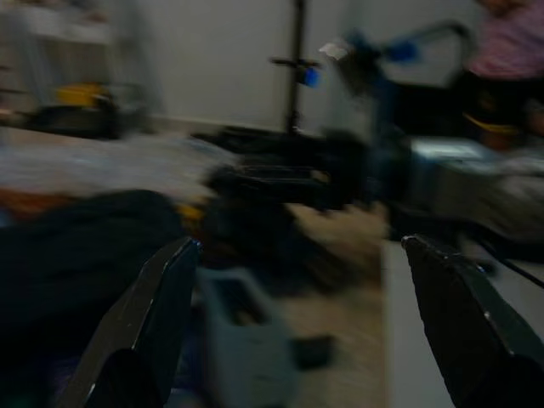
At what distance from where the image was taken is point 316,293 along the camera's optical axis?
280mm

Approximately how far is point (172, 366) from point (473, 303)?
6.7 centimetres

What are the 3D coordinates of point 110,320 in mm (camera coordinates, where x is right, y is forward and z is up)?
(-33, 69, -23)

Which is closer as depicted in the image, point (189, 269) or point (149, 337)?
point (149, 337)

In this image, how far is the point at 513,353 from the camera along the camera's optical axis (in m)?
0.06

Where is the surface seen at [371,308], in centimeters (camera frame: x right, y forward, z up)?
(7.4, 26.9, -8.1)

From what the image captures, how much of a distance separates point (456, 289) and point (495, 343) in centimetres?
1.5

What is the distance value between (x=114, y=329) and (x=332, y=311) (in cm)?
21.9

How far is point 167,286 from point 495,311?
0.07m

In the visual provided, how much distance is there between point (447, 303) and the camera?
0.08m

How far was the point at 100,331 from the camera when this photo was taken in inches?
2.67

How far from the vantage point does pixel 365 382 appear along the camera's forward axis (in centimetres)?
21.3

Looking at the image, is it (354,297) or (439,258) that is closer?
(439,258)

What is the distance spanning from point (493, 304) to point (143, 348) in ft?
0.23

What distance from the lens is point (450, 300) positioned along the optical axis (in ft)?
0.27

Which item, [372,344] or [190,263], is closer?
[190,263]

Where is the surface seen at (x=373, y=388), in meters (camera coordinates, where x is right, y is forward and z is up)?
(0.059, 0.211, -0.112)

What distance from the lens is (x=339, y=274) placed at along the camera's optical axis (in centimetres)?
29.8

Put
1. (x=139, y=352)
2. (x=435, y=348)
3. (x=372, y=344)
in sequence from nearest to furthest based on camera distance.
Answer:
1. (x=139, y=352)
2. (x=435, y=348)
3. (x=372, y=344)

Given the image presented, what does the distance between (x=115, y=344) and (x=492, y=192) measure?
25.7 cm

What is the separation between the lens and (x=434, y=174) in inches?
10.47

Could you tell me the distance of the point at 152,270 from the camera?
0.268 feet

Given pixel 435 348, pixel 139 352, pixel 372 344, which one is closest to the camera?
pixel 139 352
